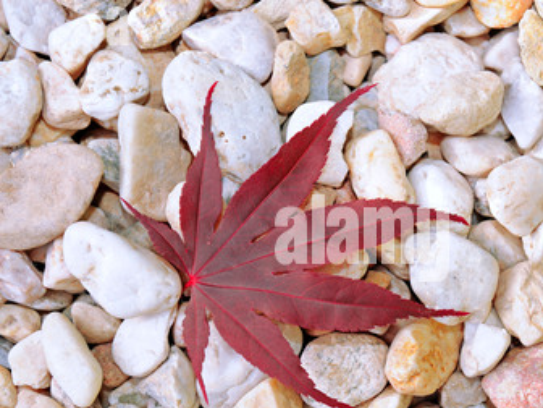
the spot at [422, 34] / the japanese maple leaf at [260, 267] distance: 7.9 centimeters
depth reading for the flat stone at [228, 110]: 27.5 centimeters
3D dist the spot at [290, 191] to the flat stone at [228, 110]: 2.9 centimeters
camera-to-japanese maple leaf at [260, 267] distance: 26.2 centimeters
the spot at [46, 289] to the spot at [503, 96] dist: 12.7 centimeters
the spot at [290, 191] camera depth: 26.2 centimeters
